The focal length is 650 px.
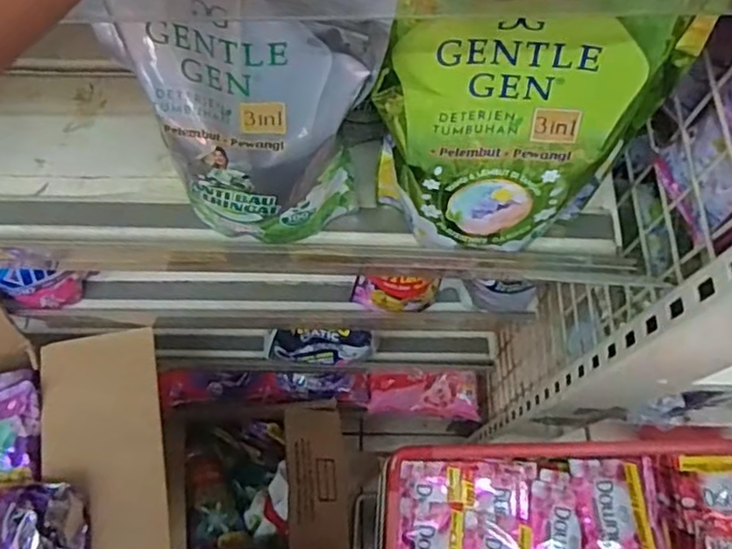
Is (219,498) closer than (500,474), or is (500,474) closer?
(500,474)

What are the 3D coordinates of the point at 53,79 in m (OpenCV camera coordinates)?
(-0.303, -0.189, 0.595)

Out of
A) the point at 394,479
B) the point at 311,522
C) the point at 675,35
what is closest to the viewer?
the point at 675,35

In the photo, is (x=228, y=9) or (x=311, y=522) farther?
(x=311, y=522)

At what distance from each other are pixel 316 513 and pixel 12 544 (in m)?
0.551

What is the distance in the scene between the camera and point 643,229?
60.3 centimetres

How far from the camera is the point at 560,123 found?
0.410m

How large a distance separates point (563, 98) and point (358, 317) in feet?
1.530

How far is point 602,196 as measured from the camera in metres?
0.562

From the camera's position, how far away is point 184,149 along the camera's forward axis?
44.3 centimetres

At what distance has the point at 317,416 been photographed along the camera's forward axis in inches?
45.97

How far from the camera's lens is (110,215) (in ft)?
1.865

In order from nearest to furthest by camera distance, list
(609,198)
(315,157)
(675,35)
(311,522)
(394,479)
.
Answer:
1. (675,35)
2. (315,157)
3. (609,198)
4. (394,479)
5. (311,522)

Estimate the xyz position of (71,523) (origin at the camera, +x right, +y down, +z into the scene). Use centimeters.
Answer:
(-32.8, 27.4, 72.7)

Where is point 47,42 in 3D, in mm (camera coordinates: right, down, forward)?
(-308, -224, 591)

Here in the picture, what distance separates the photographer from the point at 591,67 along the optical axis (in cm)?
38.2

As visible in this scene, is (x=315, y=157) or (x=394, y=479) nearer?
(x=315, y=157)

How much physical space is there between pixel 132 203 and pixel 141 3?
228 mm

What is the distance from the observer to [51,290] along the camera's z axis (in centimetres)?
77.0

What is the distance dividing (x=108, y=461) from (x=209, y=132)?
0.527 meters

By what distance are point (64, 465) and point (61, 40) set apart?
49.6cm

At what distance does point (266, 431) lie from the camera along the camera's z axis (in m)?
1.252

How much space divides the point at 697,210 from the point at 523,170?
0.166 meters
